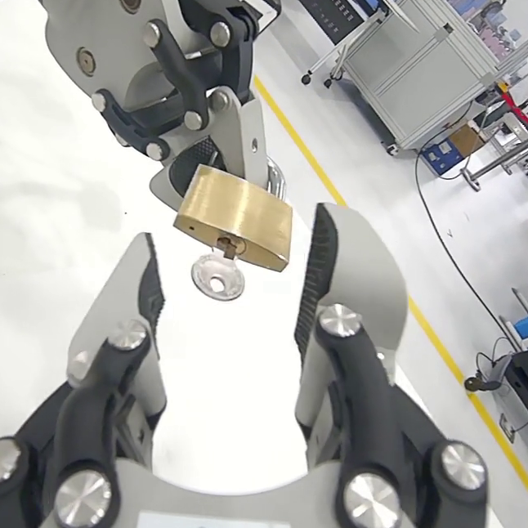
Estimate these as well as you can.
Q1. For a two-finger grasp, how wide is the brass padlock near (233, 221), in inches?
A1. 1.2 in

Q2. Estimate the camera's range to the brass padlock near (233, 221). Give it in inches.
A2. 5.8 in

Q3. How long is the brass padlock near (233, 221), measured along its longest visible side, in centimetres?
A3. 4.6 cm

